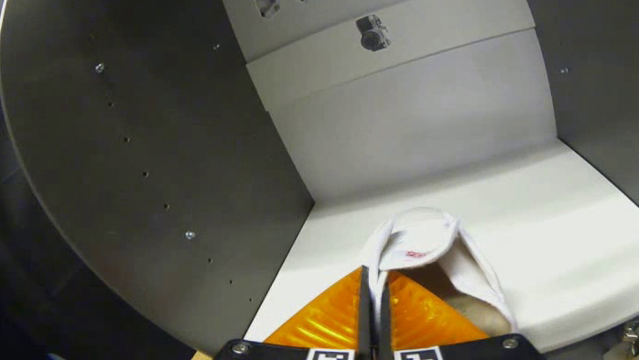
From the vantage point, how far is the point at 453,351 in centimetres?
6.6

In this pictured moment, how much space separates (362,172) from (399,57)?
6.00 inches

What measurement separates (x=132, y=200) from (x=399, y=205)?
241 mm

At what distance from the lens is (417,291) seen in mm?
116

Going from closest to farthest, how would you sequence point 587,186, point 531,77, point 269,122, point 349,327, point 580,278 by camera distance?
1. point 349,327
2. point 580,278
3. point 587,186
4. point 531,77
5. point 269,122

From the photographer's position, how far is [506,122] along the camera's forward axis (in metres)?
0.26

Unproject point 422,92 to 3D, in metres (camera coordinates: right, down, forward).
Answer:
(0.101, -0.100, 0.274)

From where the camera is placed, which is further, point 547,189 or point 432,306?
point 547,189

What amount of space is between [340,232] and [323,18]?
0.25 meters

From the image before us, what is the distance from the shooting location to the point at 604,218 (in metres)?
0.14

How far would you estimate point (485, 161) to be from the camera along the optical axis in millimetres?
290

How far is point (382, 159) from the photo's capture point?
1.070 feet

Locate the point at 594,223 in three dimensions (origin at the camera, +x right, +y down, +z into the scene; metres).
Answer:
(0.188, 0.045, 0.143)

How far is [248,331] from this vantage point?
213mm

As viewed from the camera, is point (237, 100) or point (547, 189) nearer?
point (547, 189)

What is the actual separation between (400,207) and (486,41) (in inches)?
8.32

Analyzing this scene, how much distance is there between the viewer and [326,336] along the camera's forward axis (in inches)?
3.59

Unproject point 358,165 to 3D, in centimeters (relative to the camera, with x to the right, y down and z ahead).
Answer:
(4.4, -1.9, 33.7)

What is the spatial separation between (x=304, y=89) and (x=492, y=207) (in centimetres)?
23.0

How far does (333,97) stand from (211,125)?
0.13 meters

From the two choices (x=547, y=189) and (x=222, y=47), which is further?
(x=222, y=47)

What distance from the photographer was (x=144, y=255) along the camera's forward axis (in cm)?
16.3

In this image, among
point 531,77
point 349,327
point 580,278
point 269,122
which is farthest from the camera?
point 269,122
